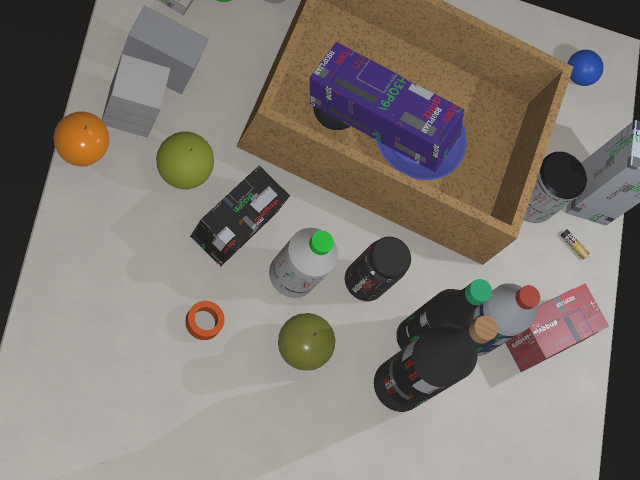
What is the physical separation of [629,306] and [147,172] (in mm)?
1464

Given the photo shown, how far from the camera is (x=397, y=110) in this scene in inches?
72.69

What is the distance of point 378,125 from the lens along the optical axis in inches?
73.59

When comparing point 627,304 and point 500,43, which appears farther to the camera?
point 627,304

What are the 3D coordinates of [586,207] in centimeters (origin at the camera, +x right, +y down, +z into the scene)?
(39.8, -4.9, 204.3)

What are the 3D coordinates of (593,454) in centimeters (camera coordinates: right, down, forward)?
(39.1, 30.7, 195.5)

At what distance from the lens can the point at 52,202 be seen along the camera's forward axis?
1840 mm

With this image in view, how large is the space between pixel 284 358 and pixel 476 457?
12.19 inches

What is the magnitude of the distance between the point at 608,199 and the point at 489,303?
0.295 m

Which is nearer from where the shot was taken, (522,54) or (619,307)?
(522,54)

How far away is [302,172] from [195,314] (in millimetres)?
262

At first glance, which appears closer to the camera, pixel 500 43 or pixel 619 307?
pixel 500 43

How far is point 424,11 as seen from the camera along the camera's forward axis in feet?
6.573

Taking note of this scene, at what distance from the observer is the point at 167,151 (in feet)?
6.056

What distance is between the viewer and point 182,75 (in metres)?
1.900

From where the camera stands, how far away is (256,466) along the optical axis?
1804mm

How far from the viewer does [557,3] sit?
322.1 centimetres
